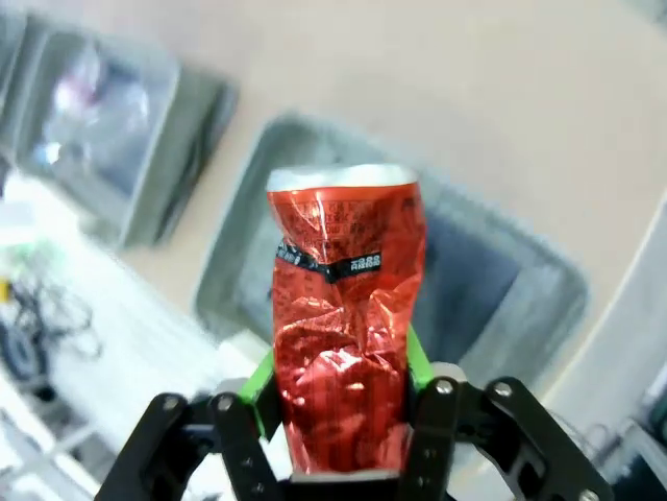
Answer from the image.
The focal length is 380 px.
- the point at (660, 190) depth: 281 mm
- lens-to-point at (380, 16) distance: 338 mm
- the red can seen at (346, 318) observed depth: 116 mm
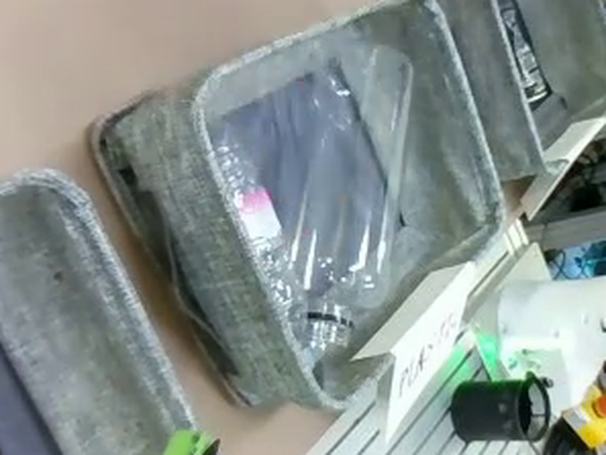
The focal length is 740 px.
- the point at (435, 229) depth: 646 mm
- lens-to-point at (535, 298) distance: 954 mm
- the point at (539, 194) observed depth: 775 mm
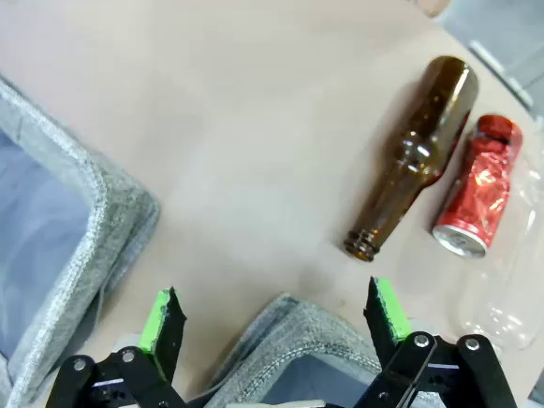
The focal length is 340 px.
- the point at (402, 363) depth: 84 mm
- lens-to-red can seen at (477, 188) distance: 239 mm
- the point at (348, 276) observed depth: 258 mm
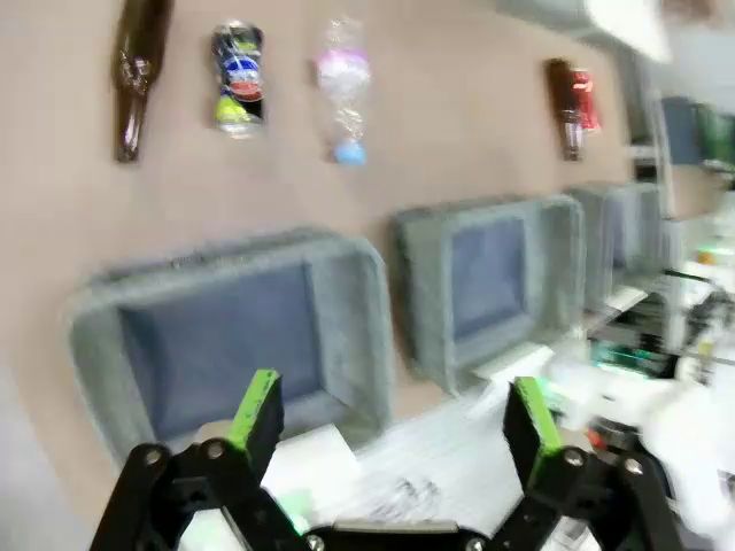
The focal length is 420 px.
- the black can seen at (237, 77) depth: 363 mm
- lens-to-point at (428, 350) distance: 488 mm
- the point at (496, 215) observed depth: 472 mm
